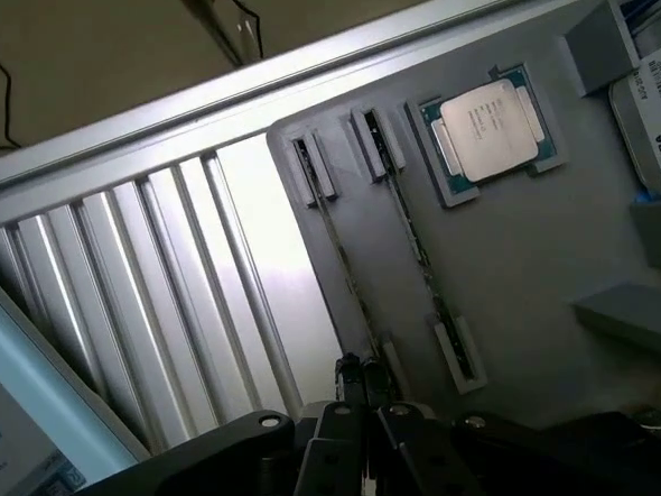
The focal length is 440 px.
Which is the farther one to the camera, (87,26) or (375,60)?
(87,26)

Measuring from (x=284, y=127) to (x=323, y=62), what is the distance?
0.042 meters

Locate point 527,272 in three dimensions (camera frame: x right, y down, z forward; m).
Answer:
(0.101, 0.012, 0.227)

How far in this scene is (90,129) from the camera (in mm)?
237

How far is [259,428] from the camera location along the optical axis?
9.8cm

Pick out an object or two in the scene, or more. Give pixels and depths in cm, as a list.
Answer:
- grey fixture tray (527, 251): 22.6 cm
- silver processor chip (487, 134): 21.2 cm
- hard drive (657, 106): 18.9 cm

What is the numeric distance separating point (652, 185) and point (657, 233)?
23 mm

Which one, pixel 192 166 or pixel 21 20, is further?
pixel 21 20

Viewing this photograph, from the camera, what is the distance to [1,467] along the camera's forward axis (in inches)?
8.20

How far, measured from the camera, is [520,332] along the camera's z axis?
227 mm

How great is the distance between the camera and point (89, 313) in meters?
0.241

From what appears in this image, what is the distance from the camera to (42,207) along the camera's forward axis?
0.239 meters

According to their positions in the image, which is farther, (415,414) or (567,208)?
(567,208)

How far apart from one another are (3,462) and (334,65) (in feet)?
0.847

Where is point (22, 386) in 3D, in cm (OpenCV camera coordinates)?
(-14.3, 6.5, 20.2)

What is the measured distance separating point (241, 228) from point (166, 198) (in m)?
0.045

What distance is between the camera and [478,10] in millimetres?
231

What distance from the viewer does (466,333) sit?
0.207 metres
